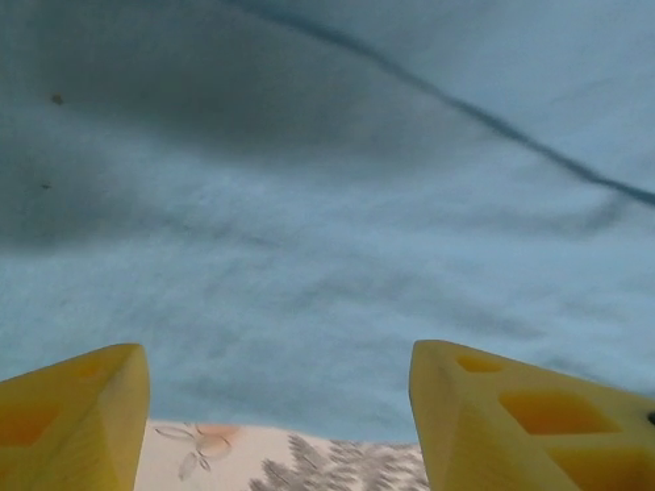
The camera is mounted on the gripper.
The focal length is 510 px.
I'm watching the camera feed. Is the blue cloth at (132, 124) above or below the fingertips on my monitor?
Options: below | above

above

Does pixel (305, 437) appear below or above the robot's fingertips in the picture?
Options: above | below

below

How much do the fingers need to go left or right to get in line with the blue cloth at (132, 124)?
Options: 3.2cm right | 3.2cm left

3.2cm left

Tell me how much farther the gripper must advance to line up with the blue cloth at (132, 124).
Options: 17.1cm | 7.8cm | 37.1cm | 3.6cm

3.6cm

